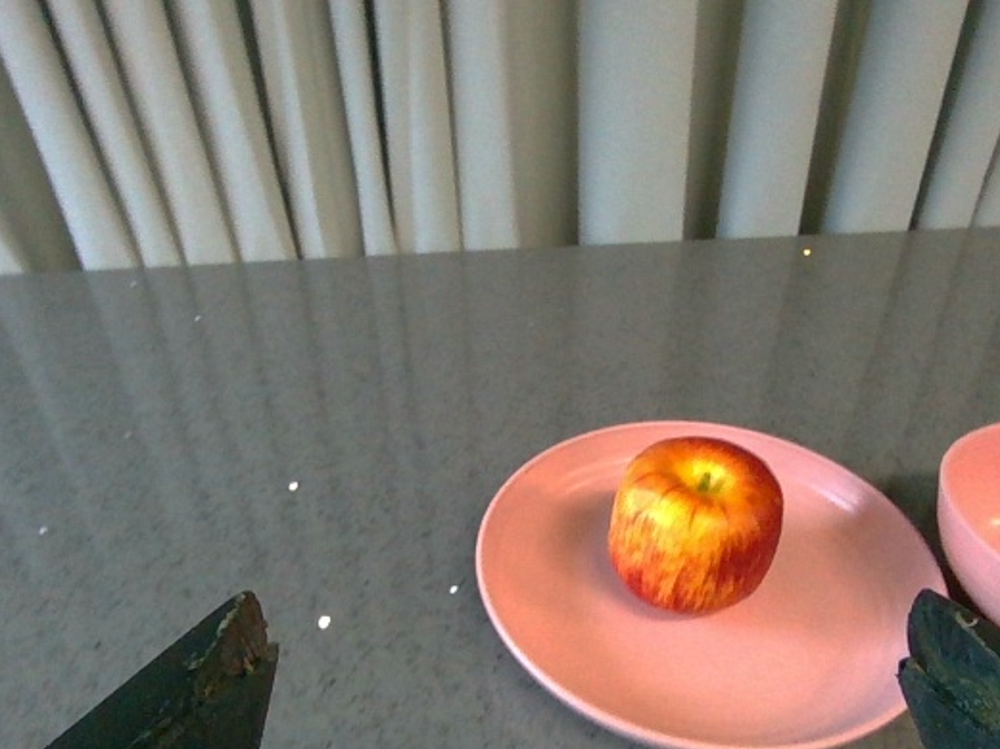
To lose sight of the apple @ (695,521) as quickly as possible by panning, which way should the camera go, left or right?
Left

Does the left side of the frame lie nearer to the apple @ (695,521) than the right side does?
No

